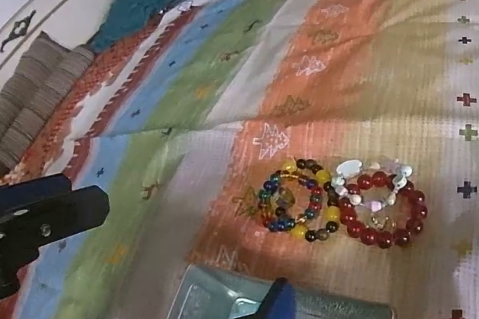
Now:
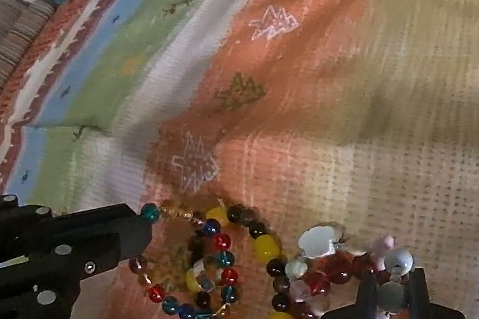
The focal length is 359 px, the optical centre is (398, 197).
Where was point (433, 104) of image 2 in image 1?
[411, 101]
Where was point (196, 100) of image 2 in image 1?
[262, 110]
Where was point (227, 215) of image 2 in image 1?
[296, 164]
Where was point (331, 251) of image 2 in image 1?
[359, 171]
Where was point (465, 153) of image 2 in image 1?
[429, 119]
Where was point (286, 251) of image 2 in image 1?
[332, 176]
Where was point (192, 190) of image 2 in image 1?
[268, 156]
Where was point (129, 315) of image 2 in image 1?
[223, 228]
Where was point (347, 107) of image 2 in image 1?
[363, 106]
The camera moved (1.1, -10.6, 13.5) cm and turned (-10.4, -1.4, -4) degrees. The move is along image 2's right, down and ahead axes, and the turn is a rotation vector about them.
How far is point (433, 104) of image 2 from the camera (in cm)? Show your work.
In image 1: (411, 101)
Lens distortion: small
Corrected for the turn = (411, 101) rotated by (10.4, 1.4, 4) degrees = (431, 28)
Parallax in y = 28 − 104 = -76 px
Pixels from centre = 28 − 197 = -169 px
Depth = (focal length × move down − pixels from centre × move ahead) / parallax = (359 × (-10.6) − (-169) × 13.5) / (-76) = (-3805.4 − (-2281.5)) / (-76) = -1523.9 / (-76) = 20.1 cm
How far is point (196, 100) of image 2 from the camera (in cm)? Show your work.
In image 1: (262, 110)
Lens distortion: too large to triangulate
Estimated depth ≈ 22.3 cm
